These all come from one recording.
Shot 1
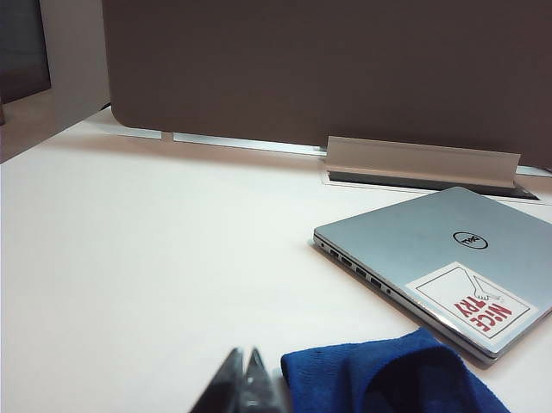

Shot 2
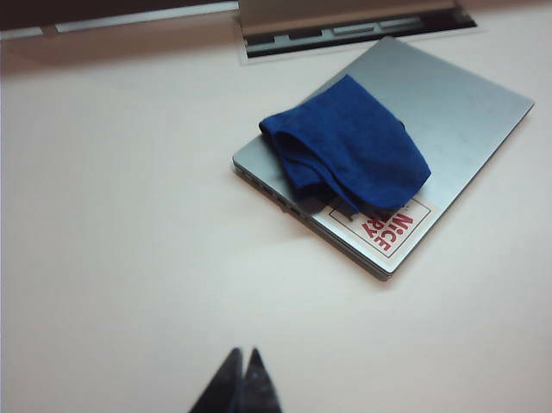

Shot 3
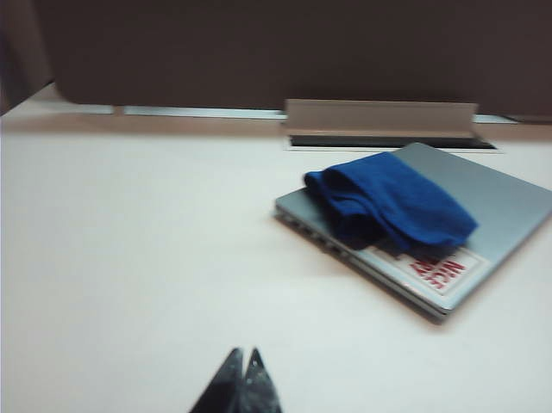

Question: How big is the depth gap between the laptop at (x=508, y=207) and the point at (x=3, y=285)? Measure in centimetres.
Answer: 13.1

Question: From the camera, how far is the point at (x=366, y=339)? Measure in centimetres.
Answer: 32.4

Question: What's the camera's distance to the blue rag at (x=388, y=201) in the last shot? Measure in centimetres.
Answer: 41.5

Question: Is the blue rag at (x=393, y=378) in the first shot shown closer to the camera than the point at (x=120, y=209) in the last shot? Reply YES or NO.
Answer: YES.

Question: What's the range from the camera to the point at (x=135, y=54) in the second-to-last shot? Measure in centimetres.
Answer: 61.7

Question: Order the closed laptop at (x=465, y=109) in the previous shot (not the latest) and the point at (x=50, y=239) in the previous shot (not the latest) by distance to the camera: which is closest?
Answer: point at (x=50, y=239) in the previous shot (not the latest)

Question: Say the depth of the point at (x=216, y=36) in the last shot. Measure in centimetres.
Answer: 66.9

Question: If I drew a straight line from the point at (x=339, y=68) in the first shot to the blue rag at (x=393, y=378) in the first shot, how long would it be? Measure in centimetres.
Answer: 56.7

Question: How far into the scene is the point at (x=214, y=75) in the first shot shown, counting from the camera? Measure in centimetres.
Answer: 70.9

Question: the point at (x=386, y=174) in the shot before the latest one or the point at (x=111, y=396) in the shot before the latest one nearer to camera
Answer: point at (x=111, y=396) in the shot before the latest one

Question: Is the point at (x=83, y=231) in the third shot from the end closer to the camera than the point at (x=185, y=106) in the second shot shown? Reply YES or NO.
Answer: YES.

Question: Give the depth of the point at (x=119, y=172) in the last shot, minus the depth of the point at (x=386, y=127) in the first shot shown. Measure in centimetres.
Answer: -19.9

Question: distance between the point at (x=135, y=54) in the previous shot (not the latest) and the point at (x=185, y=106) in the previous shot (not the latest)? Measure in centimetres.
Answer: 15.6

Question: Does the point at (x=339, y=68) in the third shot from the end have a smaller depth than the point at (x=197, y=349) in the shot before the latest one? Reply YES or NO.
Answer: NO.

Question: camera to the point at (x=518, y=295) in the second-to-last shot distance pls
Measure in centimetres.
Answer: 37.5

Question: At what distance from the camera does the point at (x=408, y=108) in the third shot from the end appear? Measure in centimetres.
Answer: 73.0

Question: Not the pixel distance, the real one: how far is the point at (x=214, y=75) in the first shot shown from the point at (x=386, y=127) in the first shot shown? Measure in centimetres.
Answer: 33.5

